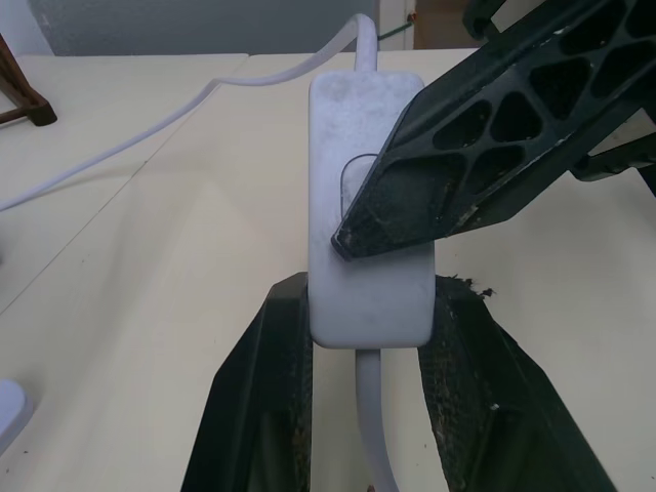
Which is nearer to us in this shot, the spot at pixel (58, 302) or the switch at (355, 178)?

the switch at (355, 178)

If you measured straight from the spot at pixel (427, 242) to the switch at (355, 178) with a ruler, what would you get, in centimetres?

1.8 cm

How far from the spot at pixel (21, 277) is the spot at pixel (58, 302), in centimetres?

4.6 cm

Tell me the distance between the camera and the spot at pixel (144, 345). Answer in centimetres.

22.9 cm

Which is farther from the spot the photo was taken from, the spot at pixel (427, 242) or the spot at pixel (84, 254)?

the spot at pixel (84, 254)

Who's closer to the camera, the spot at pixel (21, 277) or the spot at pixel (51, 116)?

the spot at pixel (21, 277)

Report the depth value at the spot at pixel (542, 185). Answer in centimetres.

7.1 cm

